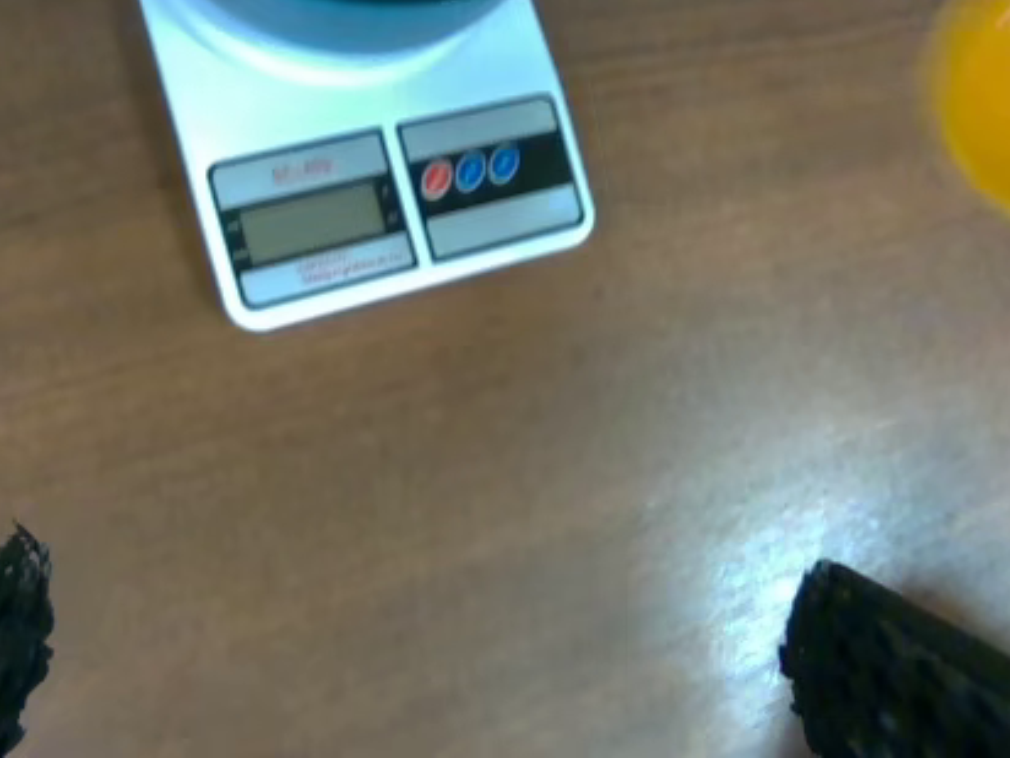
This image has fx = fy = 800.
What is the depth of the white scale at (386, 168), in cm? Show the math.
Actual size ~ 15.2 cm
Edges: (174, 123), (539, 26)
Size in pixels = sqrt((539 - 174)**2 + (123 - 26)**2) = 378 px
Distance = focal length * actual size / size in pixels = 800 * 15.2 / 378 = 32.2 cm
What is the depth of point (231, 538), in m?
0.290
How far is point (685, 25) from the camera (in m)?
0.375
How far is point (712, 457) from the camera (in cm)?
33.8
